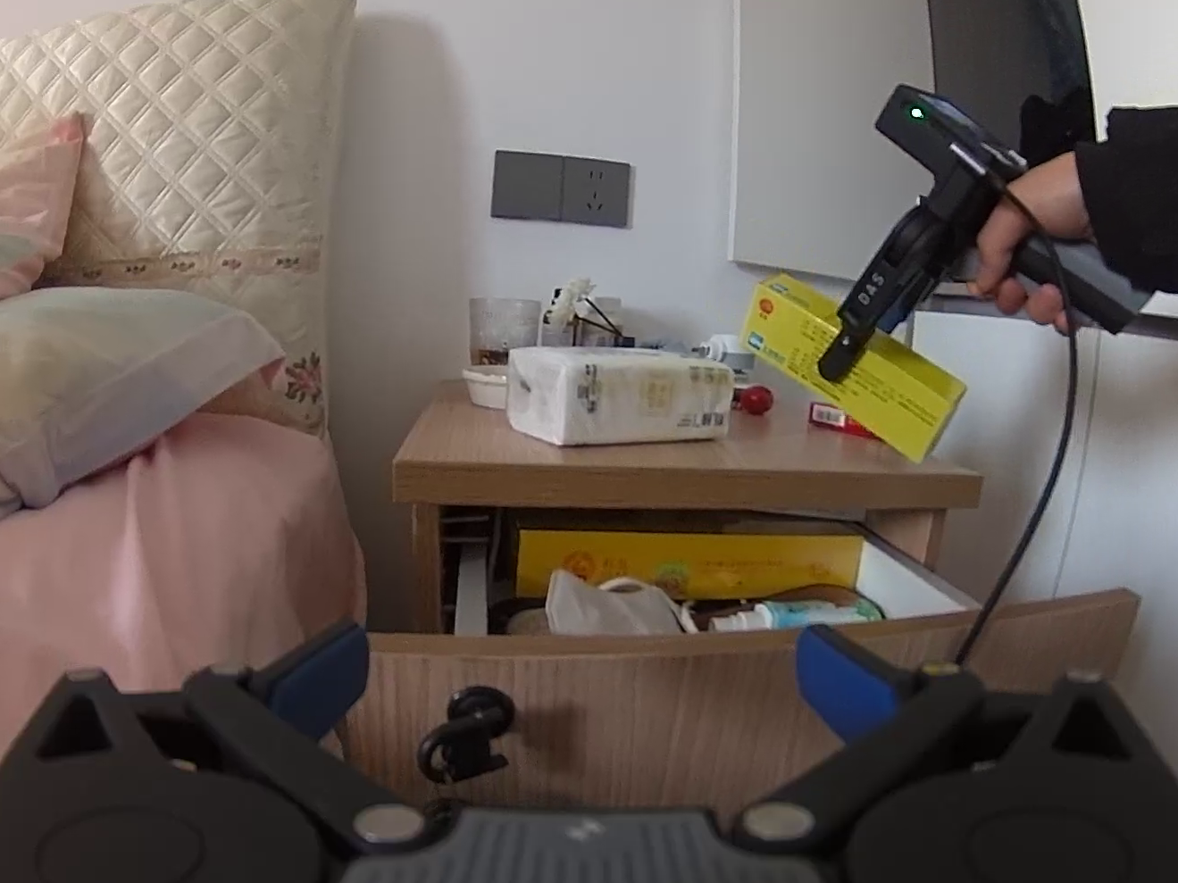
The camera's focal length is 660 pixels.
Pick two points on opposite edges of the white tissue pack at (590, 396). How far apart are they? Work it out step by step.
Real size ≈ 15.9 cm
Endpoints: (507, 394), (732, 401)
Size in the image = √((732 − 507)² + (401 − 394)²) = 225 px
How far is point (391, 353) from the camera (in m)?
0.767
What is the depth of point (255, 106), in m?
0.542
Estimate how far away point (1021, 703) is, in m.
0.078
